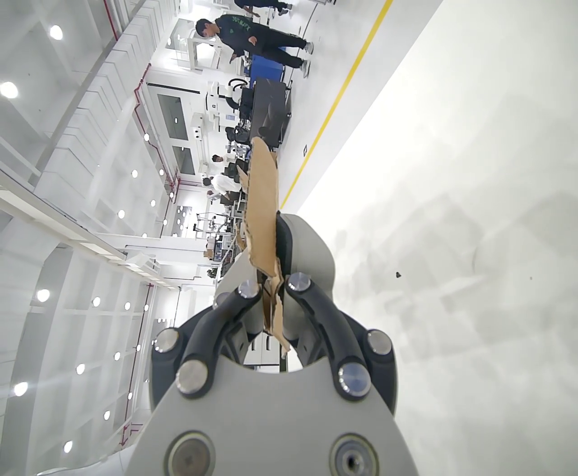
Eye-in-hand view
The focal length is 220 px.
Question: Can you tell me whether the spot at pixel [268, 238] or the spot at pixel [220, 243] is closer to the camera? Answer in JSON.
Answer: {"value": "spot at pixel [268, 238]"}

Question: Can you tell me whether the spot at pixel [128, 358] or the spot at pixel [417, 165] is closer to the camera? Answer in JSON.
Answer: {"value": "spot at pixel [417, 165]"}

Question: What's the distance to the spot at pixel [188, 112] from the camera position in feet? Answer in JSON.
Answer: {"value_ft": 20.0}

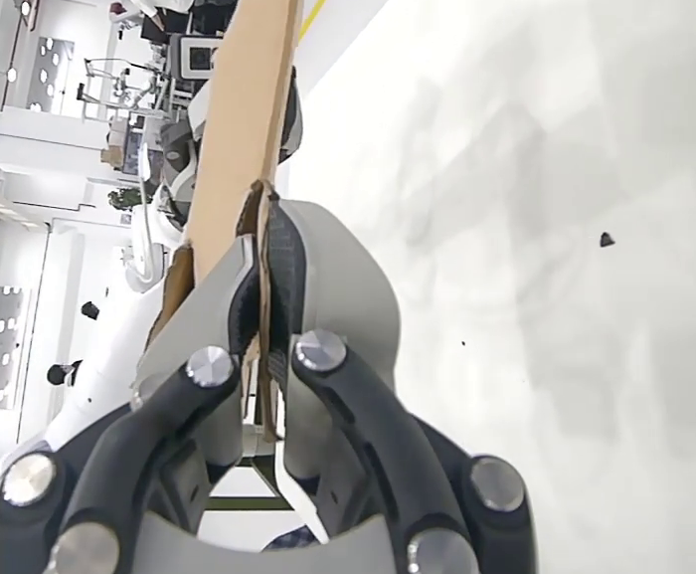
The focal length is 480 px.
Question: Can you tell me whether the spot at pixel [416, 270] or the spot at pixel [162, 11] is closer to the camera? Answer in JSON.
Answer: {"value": "spot at pixel [416, 270]"}

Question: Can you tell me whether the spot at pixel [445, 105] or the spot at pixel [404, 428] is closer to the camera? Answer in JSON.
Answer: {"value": "spot at pixel [404, 428]"}

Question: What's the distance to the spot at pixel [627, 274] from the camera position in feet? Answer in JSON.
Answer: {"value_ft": 0.8}

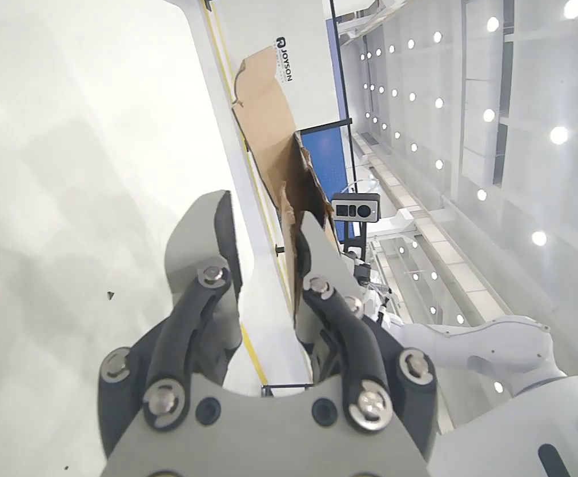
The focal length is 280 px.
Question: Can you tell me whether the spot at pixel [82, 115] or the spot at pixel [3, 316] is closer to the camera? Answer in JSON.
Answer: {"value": "spot at pixel [3, 316]"}

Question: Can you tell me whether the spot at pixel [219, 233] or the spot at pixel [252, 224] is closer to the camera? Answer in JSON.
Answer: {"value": "spot at pixel [219, 233]"}

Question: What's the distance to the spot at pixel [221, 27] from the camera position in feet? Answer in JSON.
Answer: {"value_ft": 8.1}

